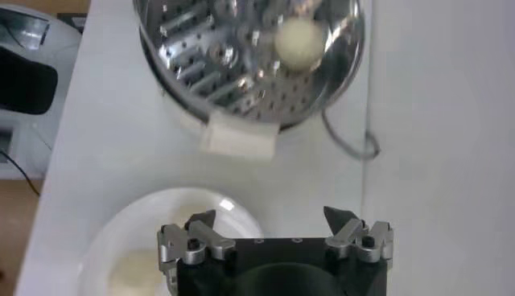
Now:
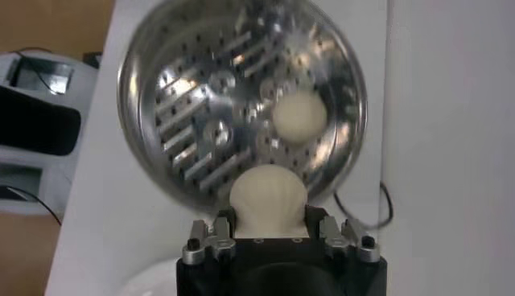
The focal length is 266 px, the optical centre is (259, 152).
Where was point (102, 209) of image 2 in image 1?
[95, 141]
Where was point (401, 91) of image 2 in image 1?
[385, 47]
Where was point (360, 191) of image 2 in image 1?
[346, 138]
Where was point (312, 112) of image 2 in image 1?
[313, 34]
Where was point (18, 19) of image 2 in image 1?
out of view
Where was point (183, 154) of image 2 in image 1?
[189, 70]
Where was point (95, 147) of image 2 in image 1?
[87, 79]
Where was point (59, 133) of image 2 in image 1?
[33, 90]
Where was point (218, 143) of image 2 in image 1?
[222, 60]
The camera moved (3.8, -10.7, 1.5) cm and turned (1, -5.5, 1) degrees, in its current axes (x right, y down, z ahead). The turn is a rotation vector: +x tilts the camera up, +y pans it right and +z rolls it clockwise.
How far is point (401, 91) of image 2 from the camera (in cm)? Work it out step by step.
Match in image 1: (385, 47)
Lens distortion: small
With the camera's turn undone = (385, 47) rotated by (-1, 5.5, -1) degrees = (415, 45)
Disparity in y = 45 - 91 = -46 px
Pixels from centre = 45 - 152 = -107 px
Depth = (focal length * move down - pixels from centre * move ahead) / disparity = (266 * (-10.7) - (-107) * 1.5) / (-46) = (-2846.2 - (-160.5)) / (-46) = -2685.7 / (-46) = 58.4 cm
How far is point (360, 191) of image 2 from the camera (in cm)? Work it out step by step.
Match in image 1: (346, 138)
Lens distortion: small
With the camera's turn undone = (346, 138) rotated by (-1, 5.5, -1) degrees = (375, 140)
Disparity in y = 140 - 191 = -51 px
Pixels from centre = 140 - 152 = -12 px
Depth = (focal length * move down - pixels from centre * move ahead) / disparity = (266 * (-10.7) - (-12) * 1.5) / (-51) = (-2846.2 - (-18)) / (-51) = -2828.2 / (-51) = 55.5 cm
